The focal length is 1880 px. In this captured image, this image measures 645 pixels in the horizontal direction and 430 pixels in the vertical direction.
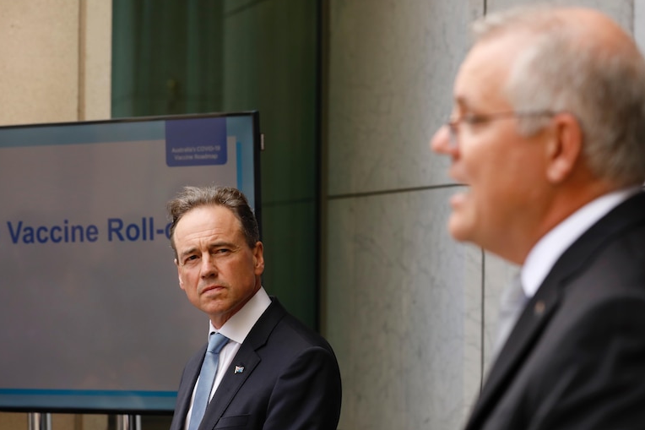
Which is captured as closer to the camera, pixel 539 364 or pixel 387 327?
pixel 539 364

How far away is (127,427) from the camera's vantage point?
898cm

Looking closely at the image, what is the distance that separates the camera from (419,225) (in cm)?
1113

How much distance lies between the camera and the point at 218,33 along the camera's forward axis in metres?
13.3

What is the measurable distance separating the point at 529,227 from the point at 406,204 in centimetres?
885

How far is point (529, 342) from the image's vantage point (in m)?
2.40

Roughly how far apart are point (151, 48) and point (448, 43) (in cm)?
322

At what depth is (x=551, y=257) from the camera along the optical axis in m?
2.50

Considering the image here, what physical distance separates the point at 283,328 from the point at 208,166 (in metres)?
2.87

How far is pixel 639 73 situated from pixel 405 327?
29.9ft

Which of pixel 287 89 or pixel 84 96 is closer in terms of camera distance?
pixel 84 96

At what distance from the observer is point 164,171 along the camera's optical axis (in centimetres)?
869

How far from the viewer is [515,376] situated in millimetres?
2407

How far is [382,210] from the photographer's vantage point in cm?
1198

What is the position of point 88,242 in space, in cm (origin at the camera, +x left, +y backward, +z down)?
(112, -897, 13)

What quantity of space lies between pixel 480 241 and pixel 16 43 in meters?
8.59

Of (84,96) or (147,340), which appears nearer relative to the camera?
(147,340)

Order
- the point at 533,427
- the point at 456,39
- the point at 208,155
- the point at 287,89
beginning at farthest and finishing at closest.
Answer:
1. the point at 287,89
2. the point at 456,39
3. the point at 208,155
4. the point at 533,427

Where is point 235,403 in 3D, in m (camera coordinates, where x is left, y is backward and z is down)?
(0.25, -5.42, 0.54)

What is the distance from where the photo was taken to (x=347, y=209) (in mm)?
12897

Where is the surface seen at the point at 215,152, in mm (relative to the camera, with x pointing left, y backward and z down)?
(475, -8376, -278)

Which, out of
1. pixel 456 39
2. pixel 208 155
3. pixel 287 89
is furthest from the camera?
pixel 287 89

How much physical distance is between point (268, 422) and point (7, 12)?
6.15 metres
